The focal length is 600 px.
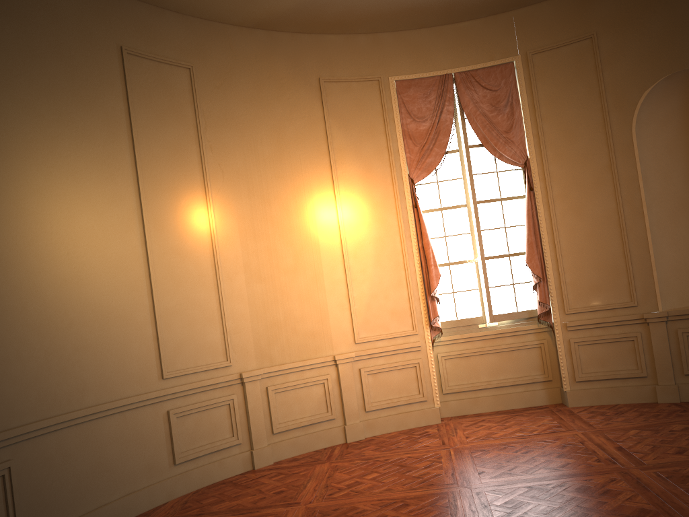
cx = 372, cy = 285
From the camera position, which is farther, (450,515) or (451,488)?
(451,488)

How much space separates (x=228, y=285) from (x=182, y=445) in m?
1.48

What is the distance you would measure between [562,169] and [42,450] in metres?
5.29

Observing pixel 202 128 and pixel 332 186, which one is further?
pixel 332 186

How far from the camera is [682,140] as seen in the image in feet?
19.9

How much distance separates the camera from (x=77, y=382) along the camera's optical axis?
4.25 meters

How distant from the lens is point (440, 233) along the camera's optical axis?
6676mm

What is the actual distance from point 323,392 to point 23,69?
3.73m

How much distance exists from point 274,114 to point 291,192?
0.81m

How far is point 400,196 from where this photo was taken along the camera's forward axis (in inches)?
253

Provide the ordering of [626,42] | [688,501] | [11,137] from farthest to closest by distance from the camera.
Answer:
[626,42] > [11,137] > [688,501]

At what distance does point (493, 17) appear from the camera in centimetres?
645

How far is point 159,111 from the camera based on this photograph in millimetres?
5249

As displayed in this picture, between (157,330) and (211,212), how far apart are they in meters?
1.22

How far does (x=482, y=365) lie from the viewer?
6.61 m

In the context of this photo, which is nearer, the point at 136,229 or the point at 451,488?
the point at 451,488

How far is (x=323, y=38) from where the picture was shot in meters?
6.34

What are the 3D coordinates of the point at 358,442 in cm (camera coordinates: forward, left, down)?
(596, 14, 156)

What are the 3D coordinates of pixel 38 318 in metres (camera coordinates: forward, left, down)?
(4.01, 2.25, 0.22)

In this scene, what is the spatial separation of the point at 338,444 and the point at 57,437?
2.71 metres

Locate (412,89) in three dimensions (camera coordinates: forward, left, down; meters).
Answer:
(6.47, -0.43, -2.13)

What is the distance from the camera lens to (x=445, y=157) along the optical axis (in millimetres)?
6501

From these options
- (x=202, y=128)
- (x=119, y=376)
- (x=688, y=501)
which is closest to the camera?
(x=688, y=501)
